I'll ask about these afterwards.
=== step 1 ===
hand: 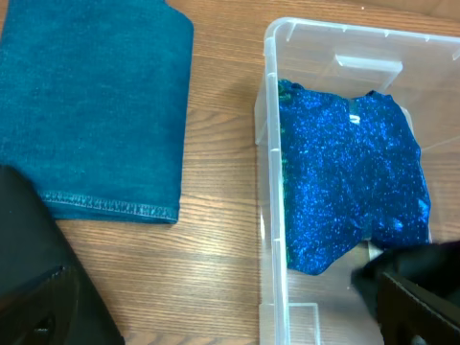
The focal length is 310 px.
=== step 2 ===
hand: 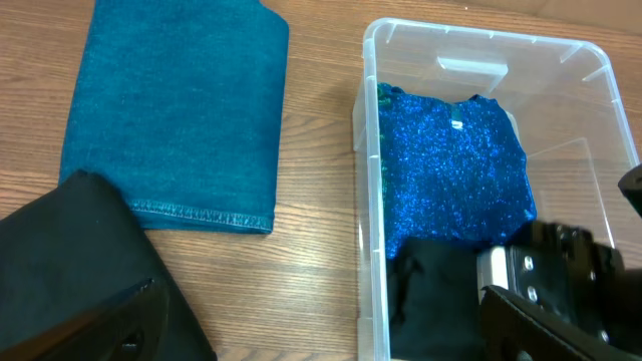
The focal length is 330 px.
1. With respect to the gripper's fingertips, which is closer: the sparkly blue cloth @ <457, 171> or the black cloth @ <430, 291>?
The black cloth.
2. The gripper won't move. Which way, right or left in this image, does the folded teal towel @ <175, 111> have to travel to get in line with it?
Right.
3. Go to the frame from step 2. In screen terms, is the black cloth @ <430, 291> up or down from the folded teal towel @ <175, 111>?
Down.
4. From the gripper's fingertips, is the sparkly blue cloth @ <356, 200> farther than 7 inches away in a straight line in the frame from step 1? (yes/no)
Yes.
